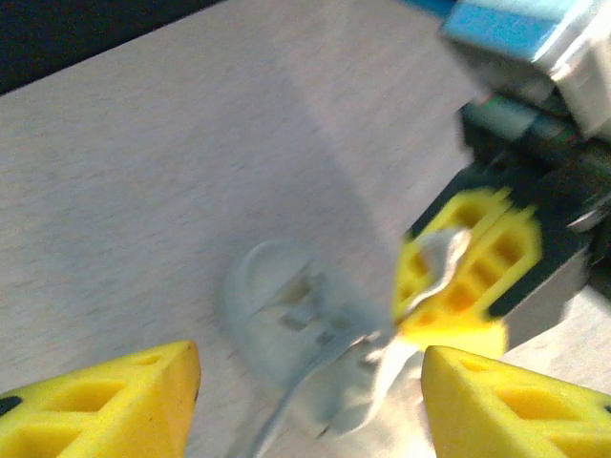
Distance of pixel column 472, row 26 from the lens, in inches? About 3.8 inches.
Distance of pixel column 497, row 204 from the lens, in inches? About 5.2 inches.
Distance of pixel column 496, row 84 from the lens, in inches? About 4.8 inches.
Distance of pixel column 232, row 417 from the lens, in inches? About 10.2 inches.
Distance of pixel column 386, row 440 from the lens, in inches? About 8.1 inches.
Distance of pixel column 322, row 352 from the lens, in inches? About 9.2 inches.
